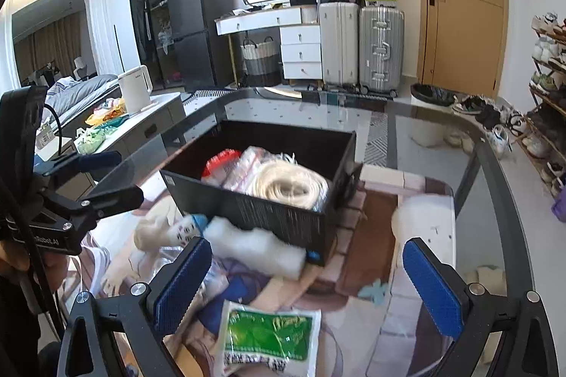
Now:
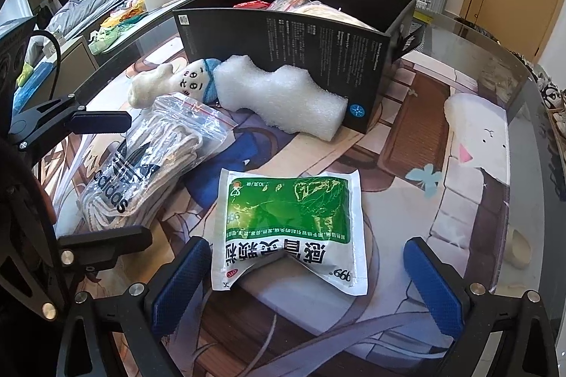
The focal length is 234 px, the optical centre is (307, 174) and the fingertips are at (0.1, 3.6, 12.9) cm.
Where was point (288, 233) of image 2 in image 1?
[263, 352]
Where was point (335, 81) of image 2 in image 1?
[294, 238]
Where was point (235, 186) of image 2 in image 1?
[233, 315]
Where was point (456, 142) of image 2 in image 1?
[401, 252]
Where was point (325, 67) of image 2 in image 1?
[284, 229]
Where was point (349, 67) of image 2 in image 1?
[301, 230]
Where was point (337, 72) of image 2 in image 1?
[293, 233]
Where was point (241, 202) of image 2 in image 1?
[236, 327]
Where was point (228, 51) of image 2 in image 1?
[210, 211]
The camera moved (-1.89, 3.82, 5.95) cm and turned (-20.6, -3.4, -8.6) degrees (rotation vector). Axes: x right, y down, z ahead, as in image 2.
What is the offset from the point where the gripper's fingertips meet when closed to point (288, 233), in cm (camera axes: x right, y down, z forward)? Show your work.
Same point in image 1: (263, 352)
Lens distortion: too large to triangulate
Depth: about 10.5 cm
Right of the camera = (x - centre x) * depth / focal length = (288 - 307) * 10.5 / 234 = -0.9 cm
Down from the camera = (y - centre y) * depth / focal length = (233 - 174) * 10.5 / 234 = 2.6 cm
Offset = (right, down, depth) - fingertips = (-0.9, 2.6, 10.5) - (0.1, 3.6, 12.9) = (-1.0, -1.0, -2.4) cm
Would closing now pinch that exact spot? maybe
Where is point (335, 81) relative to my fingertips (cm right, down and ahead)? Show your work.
Same point in image 1: (294, 238)
Lens distortion: too large to triangulate
Depth: about 13.1 cm
Right of the camera: about 1.6 cm
Down from the camera: about -5.5 cm
Offset = (right, down, depth) - fingertips = (1.6, -5.5, 13.1) - (0.1, 3.6, 12.9) = (1.5, -9.1, 0.2) cm
Would closing now pinch that exact spot? no
